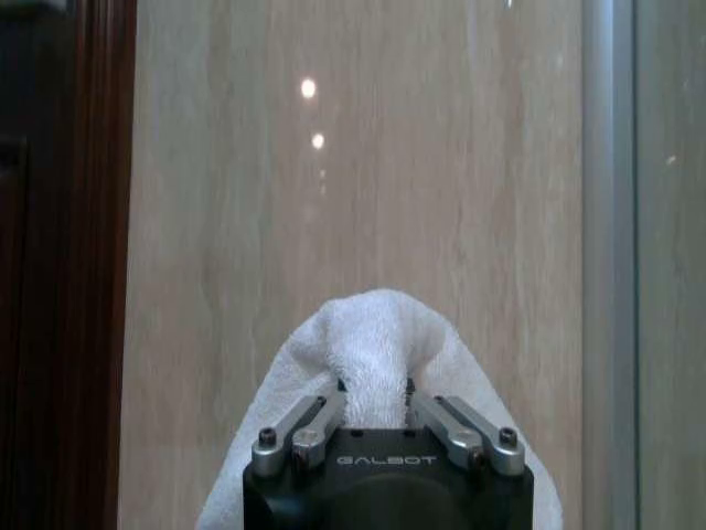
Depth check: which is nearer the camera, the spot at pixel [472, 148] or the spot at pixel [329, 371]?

spot at pixel [329, 371]

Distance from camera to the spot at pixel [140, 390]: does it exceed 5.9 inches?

yes

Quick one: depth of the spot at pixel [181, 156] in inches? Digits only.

15.2

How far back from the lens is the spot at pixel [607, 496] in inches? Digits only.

13.7

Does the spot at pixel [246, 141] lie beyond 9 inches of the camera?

yes

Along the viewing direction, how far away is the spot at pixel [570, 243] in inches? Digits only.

15.3

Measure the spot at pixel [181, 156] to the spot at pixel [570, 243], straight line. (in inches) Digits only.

16.8

